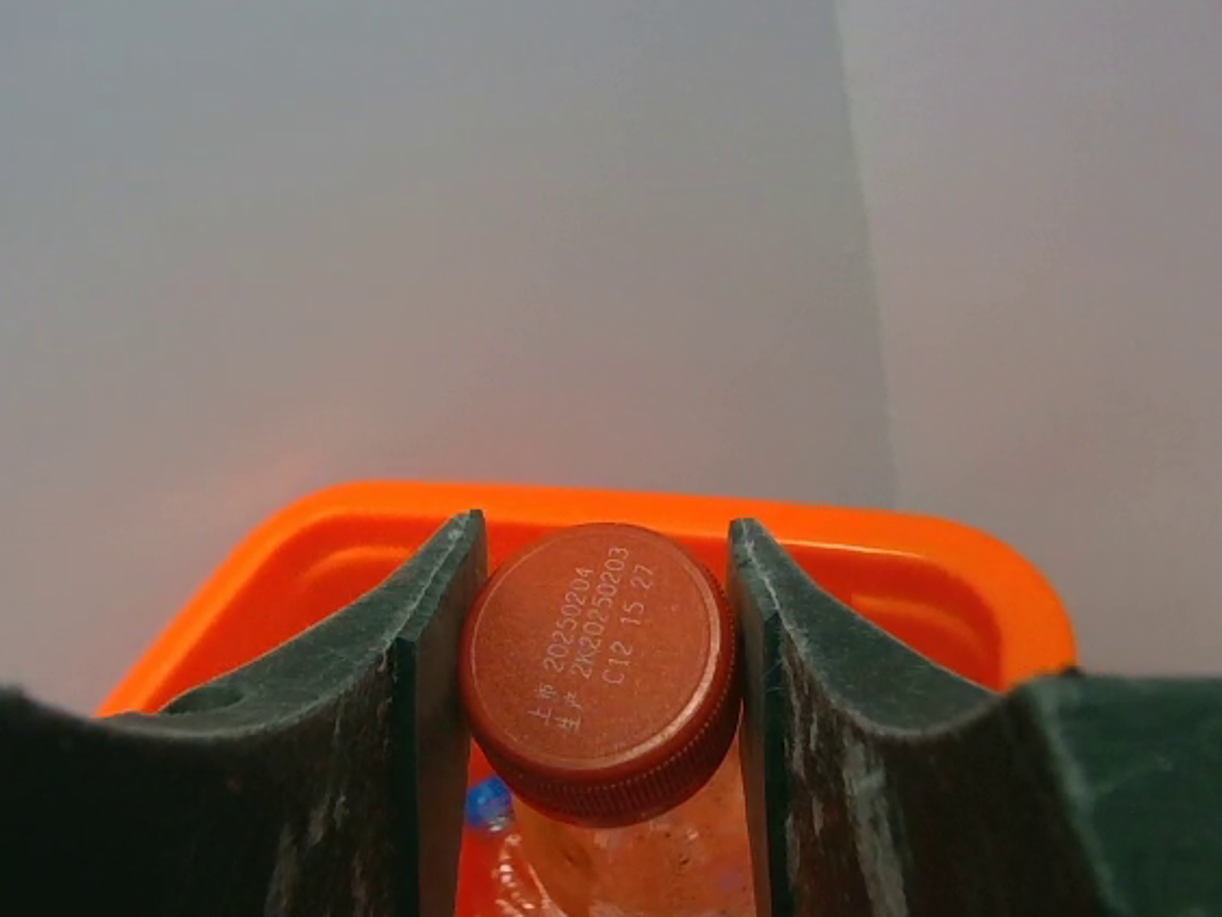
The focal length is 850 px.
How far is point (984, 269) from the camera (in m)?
0.419
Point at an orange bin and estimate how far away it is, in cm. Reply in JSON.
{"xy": [939, 584], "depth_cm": 25.1}
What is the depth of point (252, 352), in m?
0.318
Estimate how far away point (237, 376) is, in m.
0.318
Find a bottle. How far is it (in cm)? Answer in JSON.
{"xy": [596, 640], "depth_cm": 11.5}
